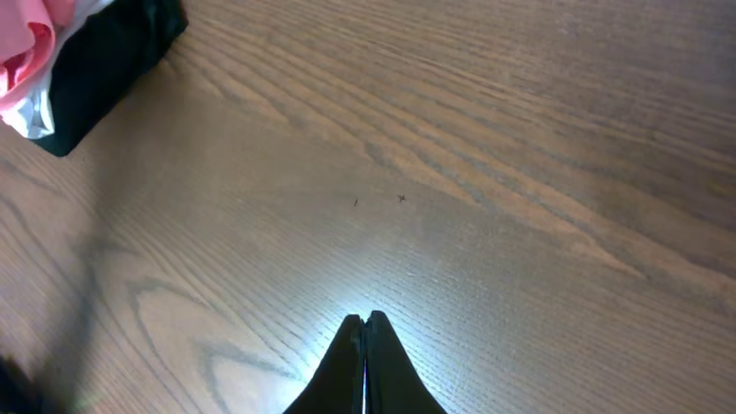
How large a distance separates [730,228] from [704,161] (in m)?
0.041

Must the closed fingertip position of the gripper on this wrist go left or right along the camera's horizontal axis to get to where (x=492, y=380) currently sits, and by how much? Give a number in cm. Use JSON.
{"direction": "right", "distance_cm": 8.6}

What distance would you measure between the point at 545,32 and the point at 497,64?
3.9 cm

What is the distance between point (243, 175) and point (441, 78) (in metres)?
0.195

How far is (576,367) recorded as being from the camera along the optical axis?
232mm

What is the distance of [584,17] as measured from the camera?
0.261 m

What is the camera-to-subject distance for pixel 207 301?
1.118ft

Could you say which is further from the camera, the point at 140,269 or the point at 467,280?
the point at 140,269

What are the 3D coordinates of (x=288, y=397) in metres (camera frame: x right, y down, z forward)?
(-0.061, 0.154, 0.298)

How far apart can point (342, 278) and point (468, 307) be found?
99 mm

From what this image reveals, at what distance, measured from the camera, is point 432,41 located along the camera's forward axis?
0.300 meters

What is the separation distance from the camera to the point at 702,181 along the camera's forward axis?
22.3 cm

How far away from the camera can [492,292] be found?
0.256m

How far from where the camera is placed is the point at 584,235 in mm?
241

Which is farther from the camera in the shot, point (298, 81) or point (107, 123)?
point (107, 123)

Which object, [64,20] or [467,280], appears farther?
[64,20]

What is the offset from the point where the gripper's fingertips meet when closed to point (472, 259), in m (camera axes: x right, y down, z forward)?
(0.076, 0.003, 0.169)

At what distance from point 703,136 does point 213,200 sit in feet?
1.236

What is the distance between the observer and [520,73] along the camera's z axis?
0.890ft

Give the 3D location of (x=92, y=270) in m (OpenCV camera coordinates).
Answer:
(-0.296, 0.071, 0.402)

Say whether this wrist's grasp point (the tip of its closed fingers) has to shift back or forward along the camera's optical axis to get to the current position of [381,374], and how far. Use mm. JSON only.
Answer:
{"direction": "back", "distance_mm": 30}

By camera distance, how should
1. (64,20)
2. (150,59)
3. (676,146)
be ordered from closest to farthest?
(676,146) → (64,20) → (150,59)

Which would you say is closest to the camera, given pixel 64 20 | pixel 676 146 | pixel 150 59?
pixel 676 146

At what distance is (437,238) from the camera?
0.275 meters

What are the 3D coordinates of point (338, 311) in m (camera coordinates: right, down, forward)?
(-0.020, 0.083, 0.294)

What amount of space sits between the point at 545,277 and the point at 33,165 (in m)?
0.592

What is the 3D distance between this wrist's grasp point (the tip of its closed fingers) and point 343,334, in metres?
0.017
